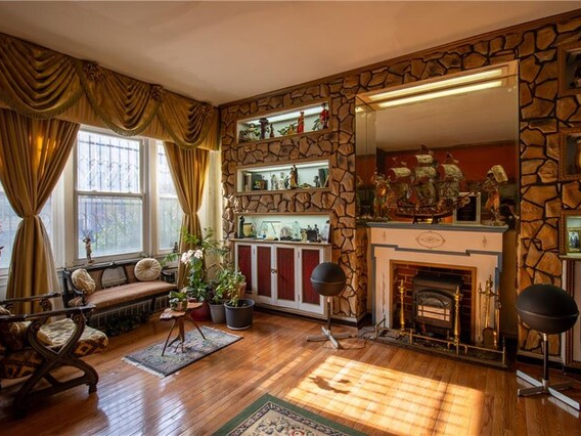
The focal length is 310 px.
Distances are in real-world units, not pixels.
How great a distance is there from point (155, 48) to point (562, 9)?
12.0 feet

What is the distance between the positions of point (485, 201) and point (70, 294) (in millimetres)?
4566

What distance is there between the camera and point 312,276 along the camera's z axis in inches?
131

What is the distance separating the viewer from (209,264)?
498 cm

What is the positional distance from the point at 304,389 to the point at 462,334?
194cm

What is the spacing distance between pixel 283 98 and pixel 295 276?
8.01 ft

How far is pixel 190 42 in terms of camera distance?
9.85ft

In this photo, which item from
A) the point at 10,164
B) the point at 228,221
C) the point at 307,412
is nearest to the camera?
the point at 307,412

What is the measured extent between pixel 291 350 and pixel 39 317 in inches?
84.4

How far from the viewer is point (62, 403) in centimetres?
226

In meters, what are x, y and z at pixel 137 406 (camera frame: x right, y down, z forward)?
(-1.12, 1.37, 2.22)

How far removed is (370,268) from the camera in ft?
13.0

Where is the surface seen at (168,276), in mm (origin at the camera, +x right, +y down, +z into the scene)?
(-1720, 825, 4297)

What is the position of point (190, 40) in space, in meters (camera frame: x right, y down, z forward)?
(-0.97, -1.72, 2.97)

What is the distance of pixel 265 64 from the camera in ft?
11.5

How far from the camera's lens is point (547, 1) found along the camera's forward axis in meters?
2.51

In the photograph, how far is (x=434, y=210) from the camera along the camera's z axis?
343cm

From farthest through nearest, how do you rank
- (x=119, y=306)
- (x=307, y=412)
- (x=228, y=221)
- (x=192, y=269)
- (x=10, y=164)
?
(x=228, y=221) > (x=192, y=269) > (x=119, y=306) > (x=10, y=164) > (x=307, y=412)

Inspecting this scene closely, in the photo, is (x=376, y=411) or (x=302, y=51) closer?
(x=376, y=411)

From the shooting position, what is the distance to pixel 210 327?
3.78 m

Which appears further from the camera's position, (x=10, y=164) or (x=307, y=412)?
(x=10, y=164)

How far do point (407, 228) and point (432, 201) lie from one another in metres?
0.40
